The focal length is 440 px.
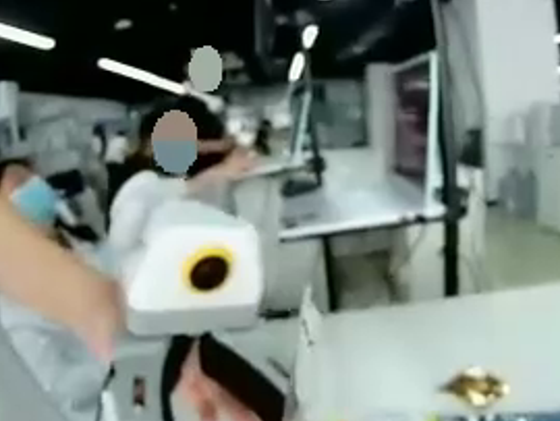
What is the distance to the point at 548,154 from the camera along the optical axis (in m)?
3.25

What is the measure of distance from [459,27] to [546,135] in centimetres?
168.5

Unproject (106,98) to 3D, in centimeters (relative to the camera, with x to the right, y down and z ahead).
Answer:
(-206.1, -137.2, 485.4)

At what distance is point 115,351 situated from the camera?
0.22 meters

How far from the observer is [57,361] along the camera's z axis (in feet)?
2.35

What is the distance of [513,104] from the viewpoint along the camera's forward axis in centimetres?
403.0

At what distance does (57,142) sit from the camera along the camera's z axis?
4830 millimetres

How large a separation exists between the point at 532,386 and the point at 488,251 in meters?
2.99

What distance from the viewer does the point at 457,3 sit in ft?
13.96

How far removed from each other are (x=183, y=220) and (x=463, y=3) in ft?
16.29

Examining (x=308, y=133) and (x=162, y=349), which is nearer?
(x=162, y=349)

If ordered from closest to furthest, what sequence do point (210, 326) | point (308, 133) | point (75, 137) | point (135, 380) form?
point (135, 380), point (210, 326), point (308, 133), point (75, 137)

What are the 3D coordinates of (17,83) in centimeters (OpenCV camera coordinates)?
(-326.9, -166.7, 463.5)

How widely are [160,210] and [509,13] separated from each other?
4973mm

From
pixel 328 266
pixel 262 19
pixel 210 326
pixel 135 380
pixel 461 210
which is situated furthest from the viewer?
pixel 328 266

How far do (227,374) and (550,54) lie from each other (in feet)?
16.74

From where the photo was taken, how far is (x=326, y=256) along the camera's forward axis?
1.79m

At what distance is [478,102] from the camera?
4202 mm

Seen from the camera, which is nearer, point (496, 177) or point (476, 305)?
point (476, 305)

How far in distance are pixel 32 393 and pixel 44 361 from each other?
1.377 ft

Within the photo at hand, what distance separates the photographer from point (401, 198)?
0.76m

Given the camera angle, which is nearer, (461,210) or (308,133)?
(461,210)

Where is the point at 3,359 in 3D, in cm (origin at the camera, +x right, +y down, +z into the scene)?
(-26.8, 13.1, 34.2)
